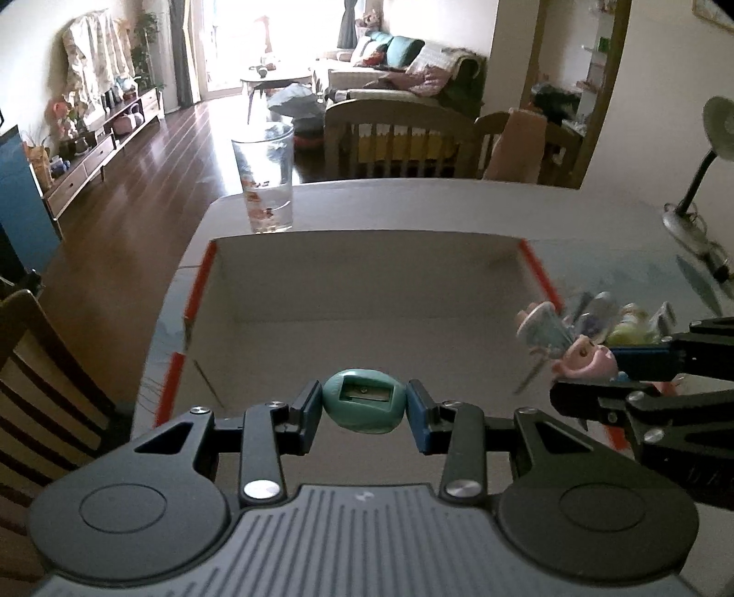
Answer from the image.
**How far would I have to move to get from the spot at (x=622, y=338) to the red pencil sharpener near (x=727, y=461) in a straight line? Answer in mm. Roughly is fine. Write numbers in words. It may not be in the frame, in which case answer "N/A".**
N/A

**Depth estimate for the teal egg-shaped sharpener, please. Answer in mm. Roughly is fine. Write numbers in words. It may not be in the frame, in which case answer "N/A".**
One hundred forty-two millimetres.

